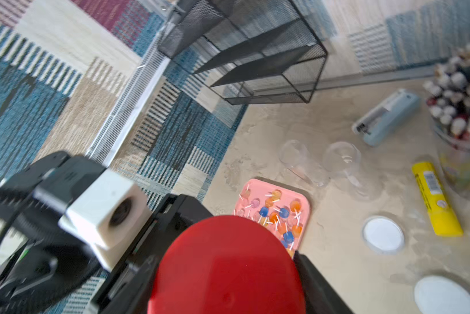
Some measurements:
For the fingers to line up with the yellow glue stick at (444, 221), the hand should shift 28.6 cm right.
The planar move that aligns the end effector with the stapler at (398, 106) is 30.7 cm right and 0.9 cm up.
From the lens, the red lid at (227, 286) is about 7.6 cm away.
